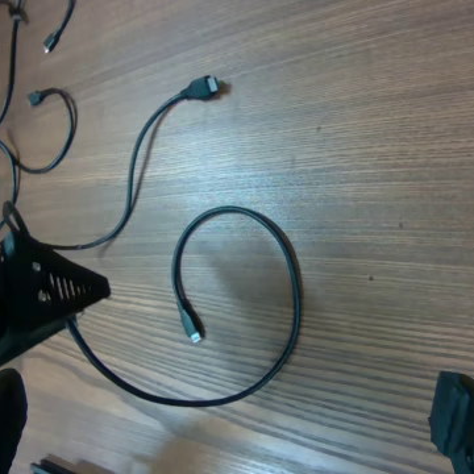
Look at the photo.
- the plug @ (204, 87) relative to the jaws, all three axes please
Give it in m. Leave out the unit. Use signs: + is right and up and forward.
= (-0.036, 0.028, 0.396)
